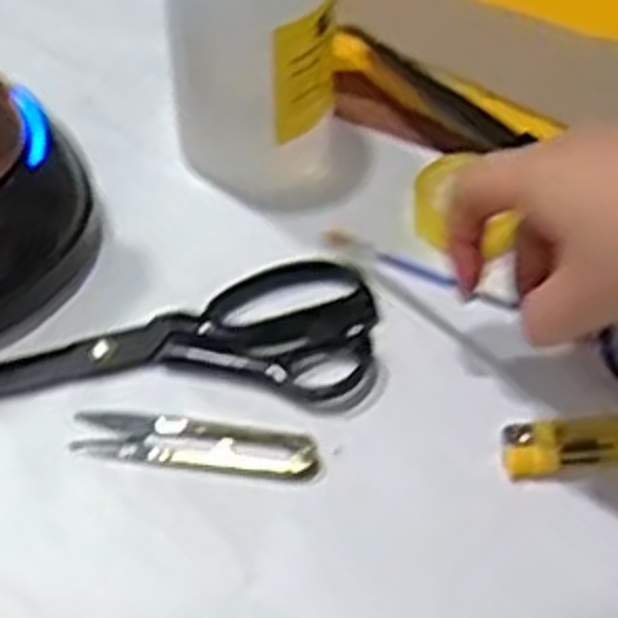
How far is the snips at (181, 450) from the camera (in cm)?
51.2
